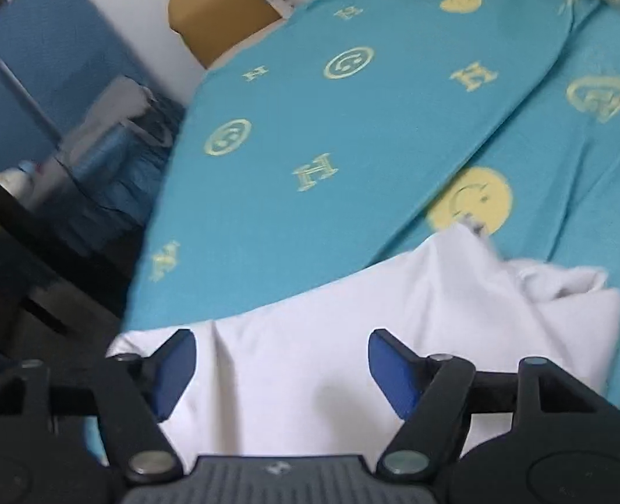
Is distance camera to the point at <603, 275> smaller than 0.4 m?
yes
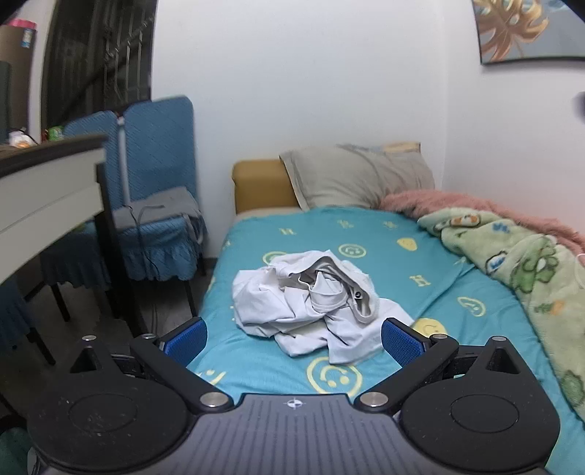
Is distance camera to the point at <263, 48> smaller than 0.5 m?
no
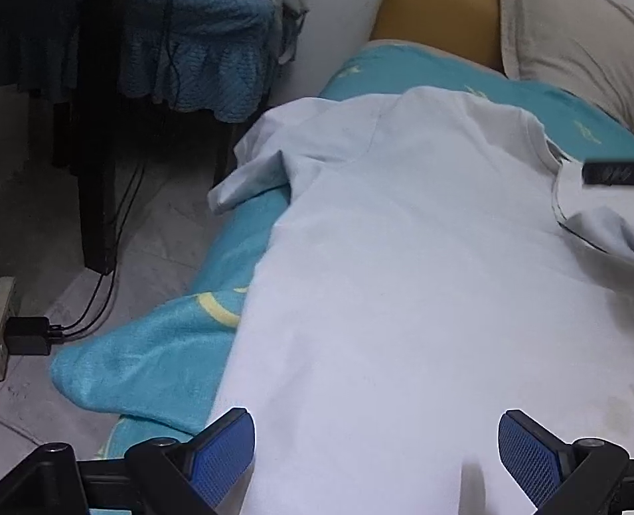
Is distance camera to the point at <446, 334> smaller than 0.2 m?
no
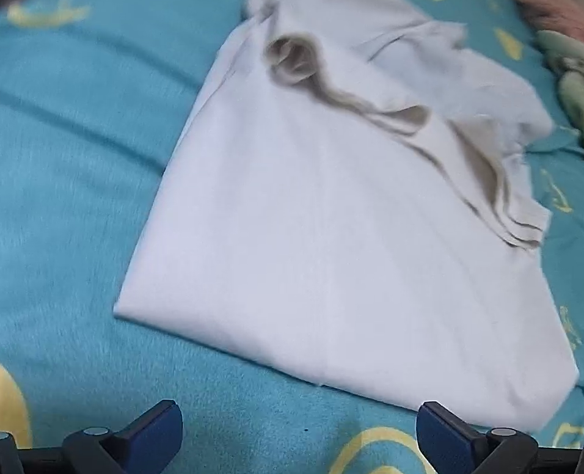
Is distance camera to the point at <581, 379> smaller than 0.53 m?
yes
